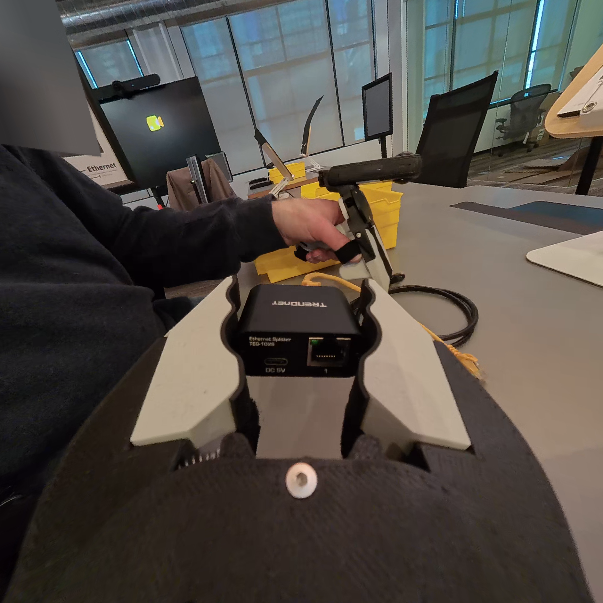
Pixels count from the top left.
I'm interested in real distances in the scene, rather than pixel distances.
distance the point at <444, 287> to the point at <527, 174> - 4.21 meters.
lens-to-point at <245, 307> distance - 0.11 meters.
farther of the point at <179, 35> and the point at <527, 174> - The point at <179, 35>.
